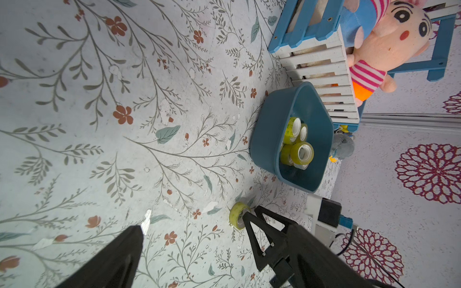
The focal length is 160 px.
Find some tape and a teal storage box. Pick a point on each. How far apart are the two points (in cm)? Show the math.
Tape: pixel (301, 152), depth ≈ 38.1 cm
Teal storage box: pixel (271, 124), depth ≈ 26.9 cm
Gap in the image plane ≈ 11.9 cm
Depth gap = 38.1 − 26.9 = 11.2 cm
Distance = √(gap in the image plane² + depth gap²) = √(11.9² + 11.2²) = 16.3 cm
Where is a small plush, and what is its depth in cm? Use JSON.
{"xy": [397, 40], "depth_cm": 29.6}
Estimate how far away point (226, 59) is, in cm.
23.5
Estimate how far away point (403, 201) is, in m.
0.652
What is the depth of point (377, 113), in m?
0.768
